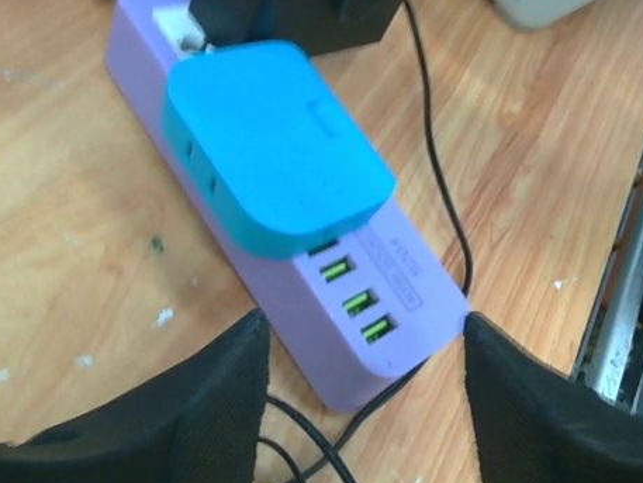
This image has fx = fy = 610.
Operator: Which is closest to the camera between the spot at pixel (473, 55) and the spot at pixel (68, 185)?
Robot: the spot at pixel (68, 185)
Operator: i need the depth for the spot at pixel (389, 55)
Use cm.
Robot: about 29 cm
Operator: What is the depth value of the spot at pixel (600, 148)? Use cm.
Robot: about 31 cm
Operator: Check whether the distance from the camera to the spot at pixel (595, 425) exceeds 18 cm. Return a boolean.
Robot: false
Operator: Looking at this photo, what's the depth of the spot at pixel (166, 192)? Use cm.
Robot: about 22 cm
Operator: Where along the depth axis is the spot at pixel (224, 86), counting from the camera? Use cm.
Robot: about 18 cm
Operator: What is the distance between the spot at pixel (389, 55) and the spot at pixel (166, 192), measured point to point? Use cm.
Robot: about 13 cm
